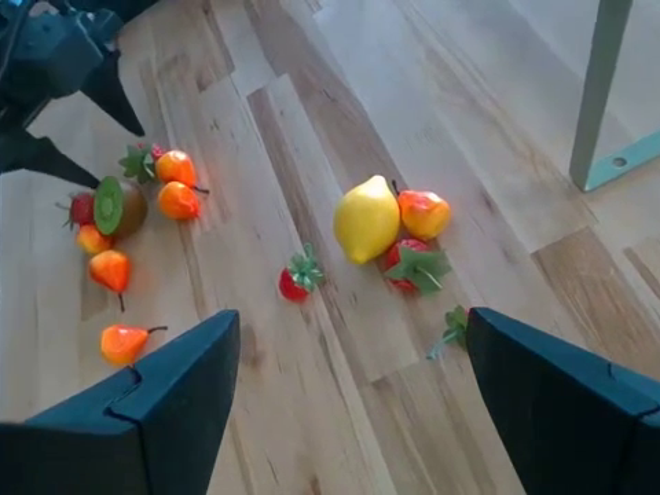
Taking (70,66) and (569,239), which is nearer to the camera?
(569,239)

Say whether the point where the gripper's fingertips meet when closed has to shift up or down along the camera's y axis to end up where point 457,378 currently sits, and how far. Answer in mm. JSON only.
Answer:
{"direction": "down", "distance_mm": 59}

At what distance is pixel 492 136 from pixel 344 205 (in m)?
0.116

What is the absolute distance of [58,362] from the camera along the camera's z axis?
375 mm

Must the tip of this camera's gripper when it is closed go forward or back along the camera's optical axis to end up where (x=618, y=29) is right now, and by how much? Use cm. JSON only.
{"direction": "forward", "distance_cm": 6.2}

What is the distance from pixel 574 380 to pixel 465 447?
0.205m

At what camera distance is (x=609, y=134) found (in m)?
0.282

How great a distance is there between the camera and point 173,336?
1.128ft

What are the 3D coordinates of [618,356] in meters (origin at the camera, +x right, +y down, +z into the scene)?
(0.154, 0.059, 0.240)

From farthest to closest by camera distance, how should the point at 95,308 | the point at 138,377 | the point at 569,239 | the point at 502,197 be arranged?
the point at 95,308
the point at 502,197
the point at 569,239
the point at 138,377

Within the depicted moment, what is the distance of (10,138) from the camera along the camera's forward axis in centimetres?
31.9

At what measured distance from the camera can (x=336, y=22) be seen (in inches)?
15.86

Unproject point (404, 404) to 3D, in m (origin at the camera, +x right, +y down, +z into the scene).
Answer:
(0.045, 0.095, 0.268)

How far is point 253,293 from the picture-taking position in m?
0.332

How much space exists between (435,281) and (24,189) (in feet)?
1.522

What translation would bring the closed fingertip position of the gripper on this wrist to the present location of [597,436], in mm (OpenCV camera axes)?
(31, 9, -44)

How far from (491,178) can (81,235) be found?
0.338 m

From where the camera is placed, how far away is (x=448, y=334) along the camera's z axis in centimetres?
27.1

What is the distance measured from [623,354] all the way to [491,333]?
0.640 feet

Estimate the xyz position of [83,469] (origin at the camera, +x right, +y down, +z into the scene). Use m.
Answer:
(-0.026, 0.023, 0.045)

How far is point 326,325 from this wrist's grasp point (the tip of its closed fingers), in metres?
0.197

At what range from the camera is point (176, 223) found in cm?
38.4

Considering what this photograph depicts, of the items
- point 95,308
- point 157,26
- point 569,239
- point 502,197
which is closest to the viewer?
point 569,239

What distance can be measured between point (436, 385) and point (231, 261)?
0.179 metres

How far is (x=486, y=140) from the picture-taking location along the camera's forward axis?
12.24 inches
